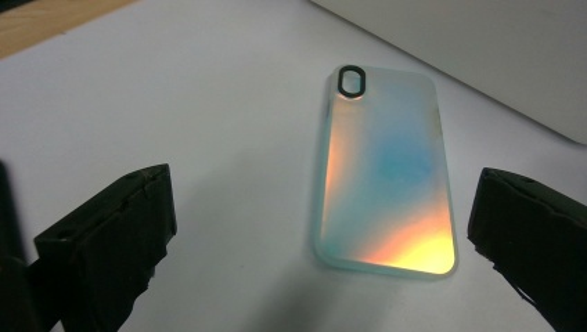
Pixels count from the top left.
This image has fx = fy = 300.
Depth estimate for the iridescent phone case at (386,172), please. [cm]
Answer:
18.5 centimetres.
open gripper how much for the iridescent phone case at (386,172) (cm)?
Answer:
8.2 centimetres.
